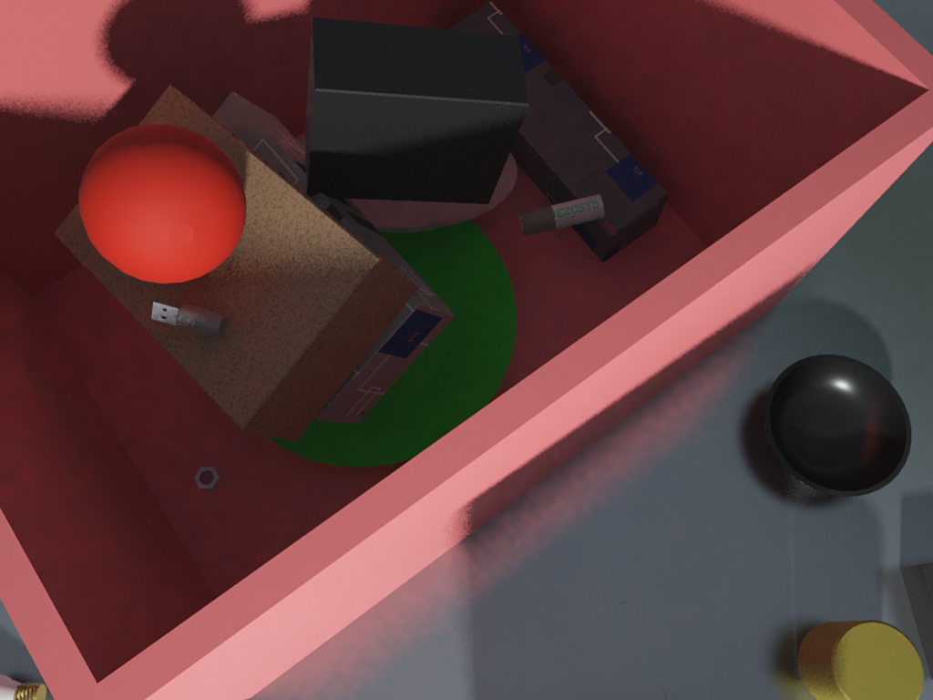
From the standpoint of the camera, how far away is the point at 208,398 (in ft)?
1.700

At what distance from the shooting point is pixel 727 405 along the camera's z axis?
52.2 centimetres

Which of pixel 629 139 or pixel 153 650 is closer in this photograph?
pixel 153 650

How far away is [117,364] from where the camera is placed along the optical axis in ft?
1.722

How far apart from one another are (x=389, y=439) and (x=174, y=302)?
16.0 centimetres

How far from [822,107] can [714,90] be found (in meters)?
0.073

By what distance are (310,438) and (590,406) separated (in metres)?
0.194

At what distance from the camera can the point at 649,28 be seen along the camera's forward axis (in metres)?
0.469

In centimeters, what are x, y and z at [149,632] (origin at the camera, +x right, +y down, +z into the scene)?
(-12.8, 11.4, 33.9)

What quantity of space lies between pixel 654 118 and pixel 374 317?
241 millimetres

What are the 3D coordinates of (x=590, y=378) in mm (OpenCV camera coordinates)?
(45, 10, 303)

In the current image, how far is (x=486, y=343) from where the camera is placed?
0.516m

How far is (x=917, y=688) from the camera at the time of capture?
0.425 meters

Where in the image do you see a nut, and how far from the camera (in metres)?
[200, 477], 0.498 metres

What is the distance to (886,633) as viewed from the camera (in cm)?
43.4

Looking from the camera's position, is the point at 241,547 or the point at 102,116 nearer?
the point at 102,116

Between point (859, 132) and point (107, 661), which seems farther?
point (859, 132)

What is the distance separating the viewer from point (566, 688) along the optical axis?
18.44 inches

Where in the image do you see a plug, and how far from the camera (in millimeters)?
(189,317), 365 millimeters
